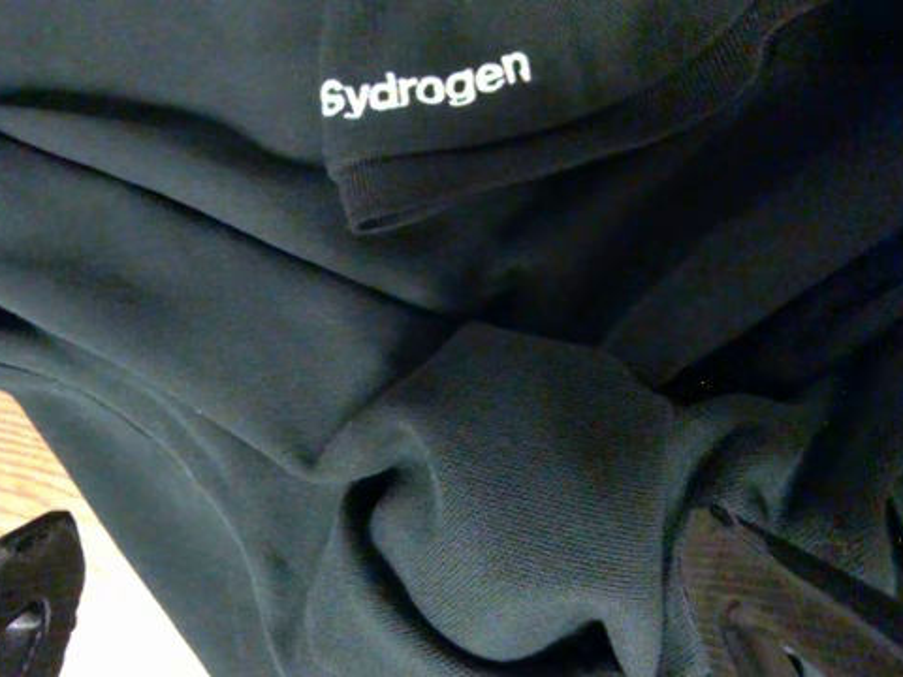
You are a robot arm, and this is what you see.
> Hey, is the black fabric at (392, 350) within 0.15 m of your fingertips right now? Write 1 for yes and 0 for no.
1
